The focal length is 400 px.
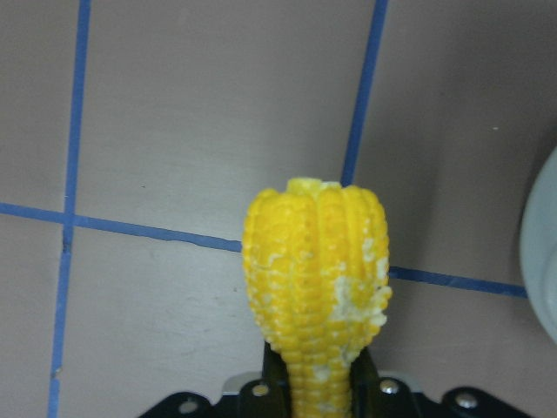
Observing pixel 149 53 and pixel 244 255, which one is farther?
pixel 149 53

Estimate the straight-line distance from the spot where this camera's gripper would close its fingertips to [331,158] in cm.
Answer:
20.6

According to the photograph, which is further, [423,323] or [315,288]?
[423,323]

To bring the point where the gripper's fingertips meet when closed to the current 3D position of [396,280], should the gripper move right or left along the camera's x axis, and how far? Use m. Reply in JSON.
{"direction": "right", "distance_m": 0.088}

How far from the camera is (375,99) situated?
328mm

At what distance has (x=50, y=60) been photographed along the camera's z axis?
1.121ft

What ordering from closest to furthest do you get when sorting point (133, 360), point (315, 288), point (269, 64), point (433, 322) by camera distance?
point (315, 288), point (269, 64), point (433, 322), point (133, 360)

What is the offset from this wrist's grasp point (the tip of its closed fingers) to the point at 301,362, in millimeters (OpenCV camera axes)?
(-6, -10, -33)

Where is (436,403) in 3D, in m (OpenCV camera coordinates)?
(0.040, 0.050, 0.104)

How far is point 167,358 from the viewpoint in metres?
0.376

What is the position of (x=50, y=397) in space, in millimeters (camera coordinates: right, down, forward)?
(-224, 182, 391)

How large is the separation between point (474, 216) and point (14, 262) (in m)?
0.412

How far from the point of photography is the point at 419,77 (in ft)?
1.059

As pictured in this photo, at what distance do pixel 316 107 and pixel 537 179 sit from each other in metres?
0.177

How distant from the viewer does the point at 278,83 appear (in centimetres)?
33.1

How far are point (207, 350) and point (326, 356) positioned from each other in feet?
0.887

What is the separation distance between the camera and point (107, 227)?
0.360 m

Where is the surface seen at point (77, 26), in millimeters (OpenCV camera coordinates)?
(-169, -154, 336)

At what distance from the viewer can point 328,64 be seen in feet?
1.071

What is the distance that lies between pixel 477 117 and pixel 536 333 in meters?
0.193

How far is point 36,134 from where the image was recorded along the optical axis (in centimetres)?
35.2

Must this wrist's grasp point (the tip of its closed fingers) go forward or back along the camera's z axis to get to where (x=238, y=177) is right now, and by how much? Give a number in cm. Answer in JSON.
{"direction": "forward", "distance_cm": 18.5}

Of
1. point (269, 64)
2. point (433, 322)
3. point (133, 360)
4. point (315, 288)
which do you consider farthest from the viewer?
point (133, 360)

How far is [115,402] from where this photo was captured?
0.387m

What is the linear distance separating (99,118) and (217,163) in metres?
0.108

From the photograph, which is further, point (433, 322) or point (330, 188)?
point (433, 322)

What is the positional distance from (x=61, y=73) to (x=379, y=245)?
33.0 cm
